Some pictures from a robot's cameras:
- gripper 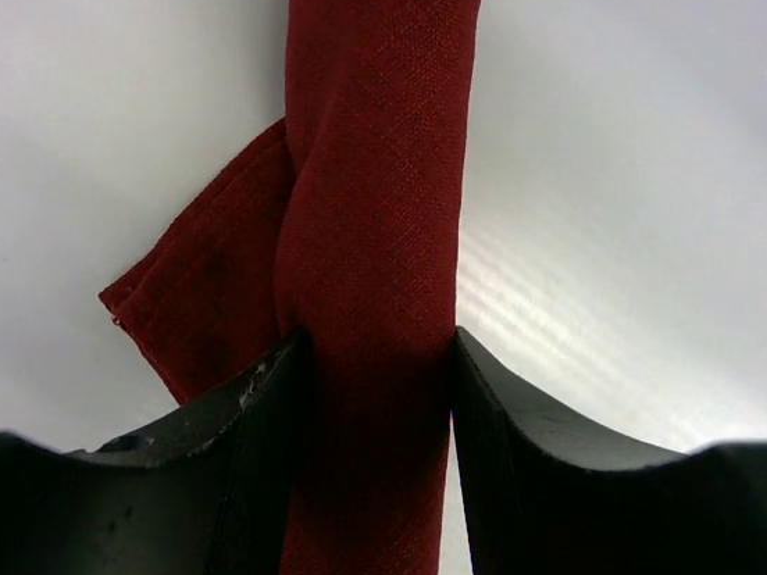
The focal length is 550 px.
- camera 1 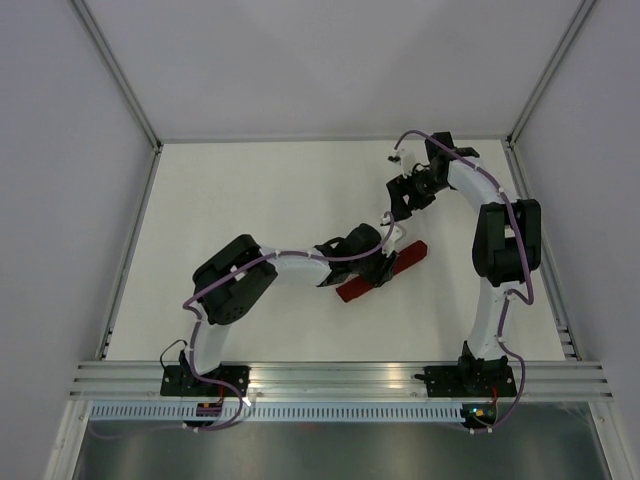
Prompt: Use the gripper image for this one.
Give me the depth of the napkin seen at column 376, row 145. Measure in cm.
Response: The camera depth at the napkin seen at column 376, row 145 is 12.5 cm.

